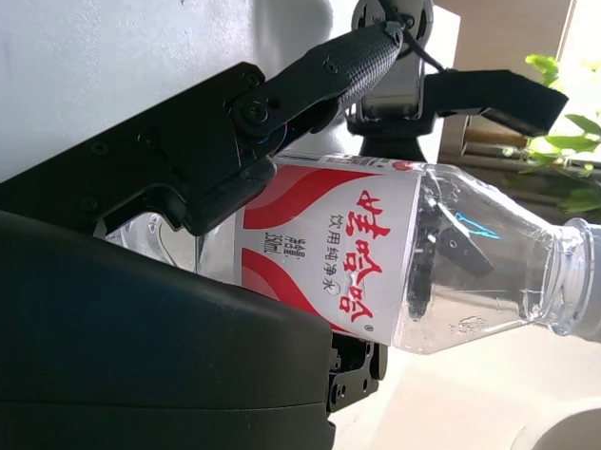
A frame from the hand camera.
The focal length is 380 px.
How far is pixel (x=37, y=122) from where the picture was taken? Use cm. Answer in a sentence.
Seen from the camera, pixel (x=37, y=122) lies at a depth of 12.0 centimeters.

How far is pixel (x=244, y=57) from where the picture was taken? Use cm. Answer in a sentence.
Seen from the camera, pixel (x=244, y=57) lies at a depth of 19.3 centimeters.

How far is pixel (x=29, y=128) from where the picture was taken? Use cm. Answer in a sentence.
Seen from the camera, pixel (x=29, y=128) lies at a depth of 11.8 centimeters.

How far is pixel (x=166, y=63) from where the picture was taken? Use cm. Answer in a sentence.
Seen from the camera, pixel (x=166, y=63) lies at a depth of 15.6 centimeters.

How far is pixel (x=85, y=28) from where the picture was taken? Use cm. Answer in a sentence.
Seen from the camera, pixel (x=85, y=28) lies at a depth of 12.8 centimeters.

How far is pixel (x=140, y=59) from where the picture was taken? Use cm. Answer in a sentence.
Seen from the camera, pixel (x=140, y=59) lies at a depth of 14.6 centimeters.

